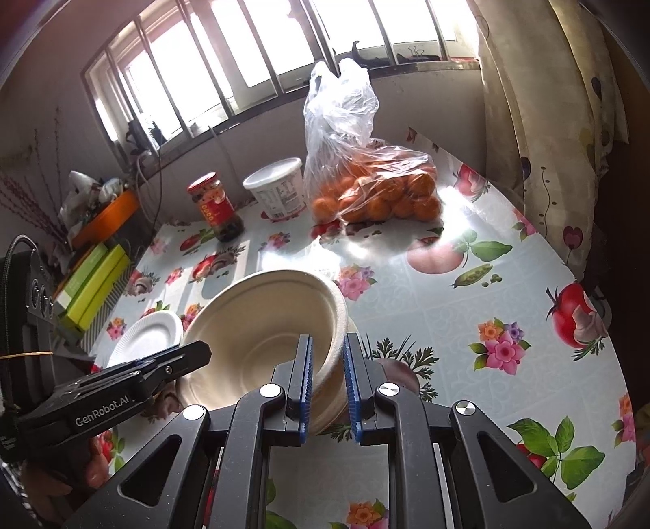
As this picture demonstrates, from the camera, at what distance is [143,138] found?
1.720 feet

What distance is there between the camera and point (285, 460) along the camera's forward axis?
165 mm

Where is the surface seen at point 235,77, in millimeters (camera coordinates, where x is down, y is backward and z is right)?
(-542, -491, -245)

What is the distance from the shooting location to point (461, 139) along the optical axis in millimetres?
495

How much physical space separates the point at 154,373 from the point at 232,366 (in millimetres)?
83

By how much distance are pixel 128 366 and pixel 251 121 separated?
1.945 feet

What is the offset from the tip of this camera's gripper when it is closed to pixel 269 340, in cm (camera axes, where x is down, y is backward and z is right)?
(1.6, -6.9, -4.6)

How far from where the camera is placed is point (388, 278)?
0.896ft

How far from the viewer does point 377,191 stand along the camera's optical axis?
325 millimetres

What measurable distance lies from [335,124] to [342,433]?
0.295 meters

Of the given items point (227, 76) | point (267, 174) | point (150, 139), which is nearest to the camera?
point (267, 174)

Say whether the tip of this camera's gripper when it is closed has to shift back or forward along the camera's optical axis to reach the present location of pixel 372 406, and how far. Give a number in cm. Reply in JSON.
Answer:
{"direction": "back", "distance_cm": 5.5}

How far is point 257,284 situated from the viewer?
0.645 feet

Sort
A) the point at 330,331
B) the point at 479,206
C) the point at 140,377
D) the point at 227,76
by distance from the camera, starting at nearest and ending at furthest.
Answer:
the point at 140,377
the point at 330,331
the point at 479,206
the point at 227,76

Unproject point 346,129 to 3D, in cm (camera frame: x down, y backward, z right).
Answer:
(-15.6, -23.2, 2.3)

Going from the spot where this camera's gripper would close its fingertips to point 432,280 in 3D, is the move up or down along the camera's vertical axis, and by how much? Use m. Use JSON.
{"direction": "up", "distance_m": 0.032}

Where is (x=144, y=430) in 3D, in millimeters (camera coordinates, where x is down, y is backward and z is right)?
(200, -213, -234)

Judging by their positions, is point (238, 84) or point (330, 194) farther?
point (238, 84)

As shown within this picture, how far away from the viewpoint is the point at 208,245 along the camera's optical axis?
0.504m

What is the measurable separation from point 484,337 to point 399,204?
0.213 meters

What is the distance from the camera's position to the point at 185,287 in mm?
411

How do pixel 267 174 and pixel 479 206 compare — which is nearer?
pixel 479 206

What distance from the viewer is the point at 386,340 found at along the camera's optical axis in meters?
0.220

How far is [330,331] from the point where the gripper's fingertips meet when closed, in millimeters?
34

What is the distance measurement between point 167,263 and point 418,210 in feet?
1.833

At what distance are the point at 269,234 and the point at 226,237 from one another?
106 millimetres
